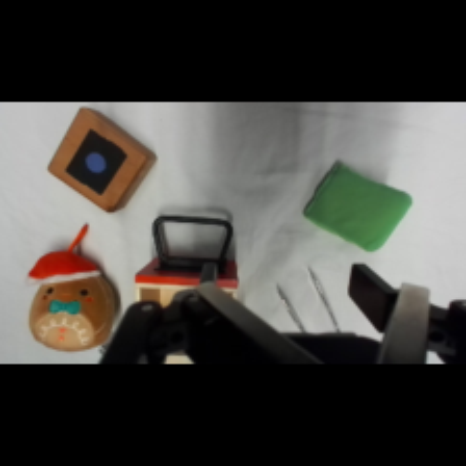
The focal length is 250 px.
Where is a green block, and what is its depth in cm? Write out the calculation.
Position in the image: (365, 213)
Endpoints: (318, 188), (394, 226)
Apparent size = √((394 − 318)² + (226 − 188)²) = 85 px
Physical size ≈ 10.4 cm
Distance = focal length × physical size / apparent size = 250 × 10.4 / 85 = 30.6 cm
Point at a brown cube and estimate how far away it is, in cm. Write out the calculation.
Position in the image: (96, 157)
Endpoints: (79, 190), (121, 130)
Apparent size = √((121 − 79)² + (190 − 130)²) = 73 px
Physical size ≈ 9.1 cm
Distance = focal length × physical size / apparent size = 250 × 9.1 / 73 = 31.2 cm
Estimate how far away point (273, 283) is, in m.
0.391
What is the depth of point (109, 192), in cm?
31.5
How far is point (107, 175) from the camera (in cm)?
31.0
